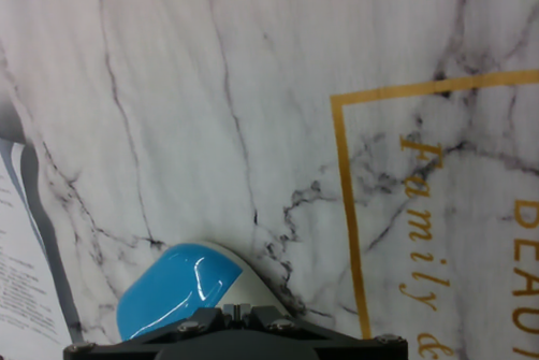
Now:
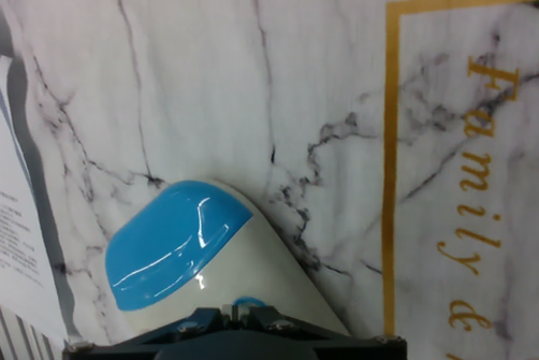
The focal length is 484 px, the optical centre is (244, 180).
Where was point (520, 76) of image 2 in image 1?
[442, 149]
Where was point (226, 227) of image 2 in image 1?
[220, 283]
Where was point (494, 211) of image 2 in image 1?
[440, 256]
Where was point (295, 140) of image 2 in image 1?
[272, 204]
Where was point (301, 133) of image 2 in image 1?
[276, 199]
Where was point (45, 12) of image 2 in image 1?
[52, 106]
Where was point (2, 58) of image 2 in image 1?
[15, 145]
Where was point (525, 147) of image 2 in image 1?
[455, 204]
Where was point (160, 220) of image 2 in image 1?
[163, 280]
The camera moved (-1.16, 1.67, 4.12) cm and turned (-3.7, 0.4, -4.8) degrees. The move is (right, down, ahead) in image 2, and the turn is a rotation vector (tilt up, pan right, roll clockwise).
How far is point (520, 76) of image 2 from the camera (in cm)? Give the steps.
Same point in image 1: (442, 149)
Lens distortion: small
Corrected for the turn = (442, 149) rotated by (3.7, -0.4, 4.8) degrees = (442, 134)
Disparity in x = 442 - 520 = -78 px
Pixels from centre = 442 - 244 = 198 px
Depth = (focal length * move right - pixels from centre * move ahead) / disparity = (484 * (-1.16) - 198 * 4.12) / (-78) = (-561.44 - 815.76) / (-78) = -1377.2 / (-78) = 17.7 cm
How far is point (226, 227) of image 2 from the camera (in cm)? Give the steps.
Same point in image 1: (220, 283)
Lens distortion: small
Corrected for the turn = (220, 283) rotated by (3.7, -0.4, 4.8) degrees = (210, 248)
Disparity in y = 248 - 227 = 21 px
Pixels from centre = 248 - 180 = 68 px
Depth = (focal length * move down - pixels from centre * move ahead) / disparity = (484 * 1.67 - 68 * 4.12) / 21 = (808.28 - 280.16) / 21 = 528.12 / 21 = 25.1 cm
